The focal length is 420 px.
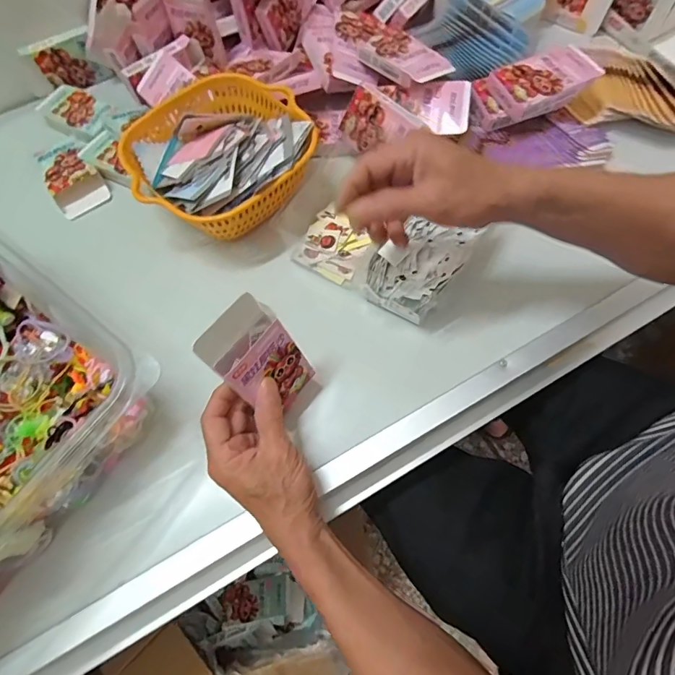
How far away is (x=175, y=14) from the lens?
0.574 meters

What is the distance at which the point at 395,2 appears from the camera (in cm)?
61.4

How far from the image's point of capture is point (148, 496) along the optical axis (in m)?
0.414

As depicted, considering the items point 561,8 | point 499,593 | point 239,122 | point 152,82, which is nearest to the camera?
point 499,593

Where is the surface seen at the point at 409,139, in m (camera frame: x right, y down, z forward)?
(0.055, -0.151, 0.319)

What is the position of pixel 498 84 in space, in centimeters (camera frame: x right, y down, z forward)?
(19.4, -30.5, 50.4)

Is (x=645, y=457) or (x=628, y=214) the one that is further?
(x=645, y=457)

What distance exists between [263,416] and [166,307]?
21.9 cm

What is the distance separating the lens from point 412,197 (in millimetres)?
312

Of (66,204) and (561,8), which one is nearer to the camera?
(66,204)

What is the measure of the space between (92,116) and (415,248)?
0.510 meters

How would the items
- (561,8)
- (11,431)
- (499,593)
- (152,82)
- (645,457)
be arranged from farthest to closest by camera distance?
(561,8) → (152,82) → (499,593) → (11,431) → (645,457)

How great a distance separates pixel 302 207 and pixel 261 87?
15.3 centimetres

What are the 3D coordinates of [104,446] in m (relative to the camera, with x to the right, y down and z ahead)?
(-0.205, 0.096, 0.367)

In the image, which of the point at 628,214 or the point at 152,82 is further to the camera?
the point at 152,82

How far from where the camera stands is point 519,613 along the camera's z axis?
1.422 feet

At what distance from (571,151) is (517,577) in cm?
50.2

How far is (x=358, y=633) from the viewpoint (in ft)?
0.986

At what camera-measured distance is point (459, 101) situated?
0.514m

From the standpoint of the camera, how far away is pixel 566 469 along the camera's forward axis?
1.521 feet

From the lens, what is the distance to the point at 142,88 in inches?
22.40

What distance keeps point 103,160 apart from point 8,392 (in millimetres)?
333

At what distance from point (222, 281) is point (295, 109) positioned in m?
0.220
